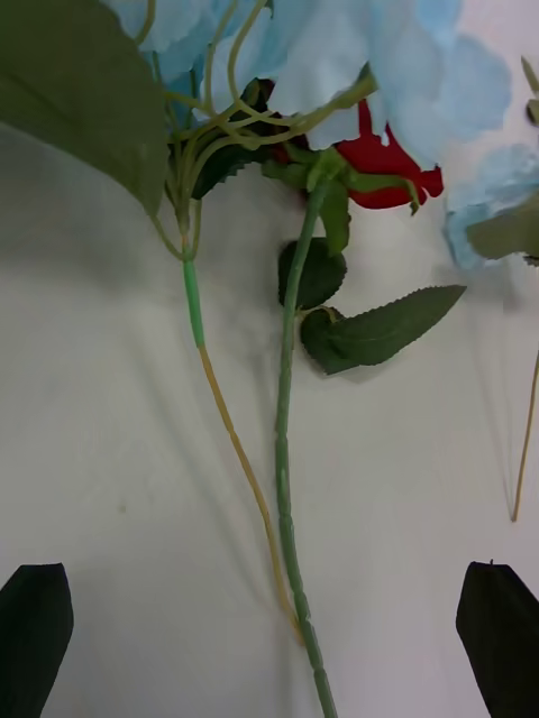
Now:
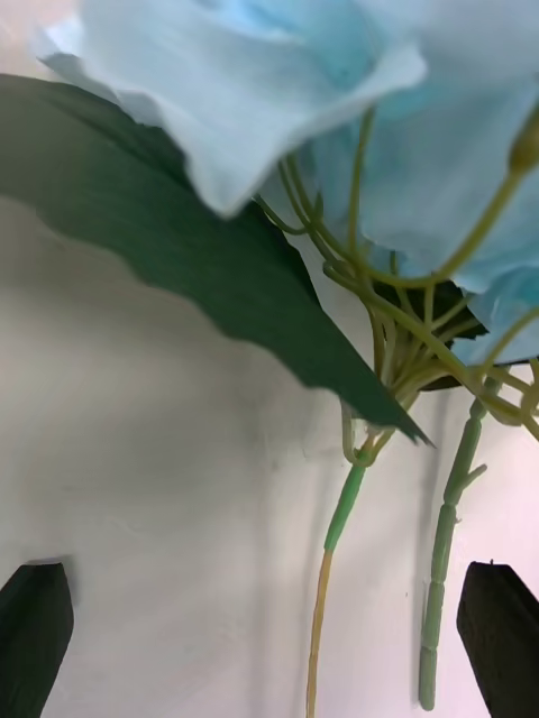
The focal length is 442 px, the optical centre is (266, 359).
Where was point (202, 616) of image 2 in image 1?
[97, 605]
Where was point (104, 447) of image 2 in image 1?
out of view
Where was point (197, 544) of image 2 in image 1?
[85, 534]
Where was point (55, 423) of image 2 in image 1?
out of view
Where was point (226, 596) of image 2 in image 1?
[117, 584]
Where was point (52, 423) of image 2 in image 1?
out of view
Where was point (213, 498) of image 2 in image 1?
[97, 491]
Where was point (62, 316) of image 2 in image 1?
out of view
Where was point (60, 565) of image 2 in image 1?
on the gripper
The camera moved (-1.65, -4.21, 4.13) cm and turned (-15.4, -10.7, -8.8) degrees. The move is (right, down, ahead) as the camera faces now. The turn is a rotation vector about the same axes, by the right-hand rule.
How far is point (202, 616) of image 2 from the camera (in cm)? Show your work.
Match in image 1: (97, 605)
Lens distortion: small
Corrected for the turn = (97, 605) rotated by (15.4, 10.7, 8.8) degrees = (176, 440)
Disparity in y = 440 - 616 = -176 px
Pixels from centre = 440 - 359 = 81 px
Depth = (focal length * move down - pixels from centre * move ahead) / disparity = (442 * (-4.21) - 81 * 4.13) / (-176) = (-1860.82 - 334.53) / (-176) = -2195.35 / (-176) = 12.5 cm
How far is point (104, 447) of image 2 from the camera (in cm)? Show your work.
Match in image 1: out of view, so can't triangulate
Estimated depth: about 10.3 cm
